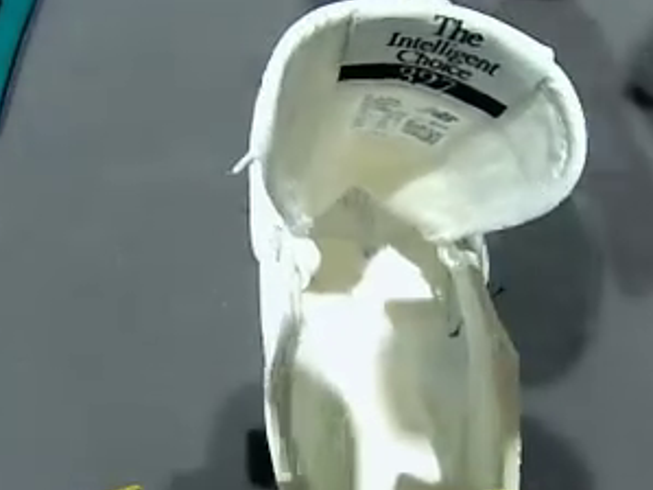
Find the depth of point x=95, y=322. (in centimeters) 23.8 centimeters from the camera.
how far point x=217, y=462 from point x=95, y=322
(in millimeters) It's about 106 millimeters.
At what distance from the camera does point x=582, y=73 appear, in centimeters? 27.1 centimeters, roughly.
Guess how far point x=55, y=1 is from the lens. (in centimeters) Around 33.7 centimeters.
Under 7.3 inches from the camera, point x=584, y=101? no
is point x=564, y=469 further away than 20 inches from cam no
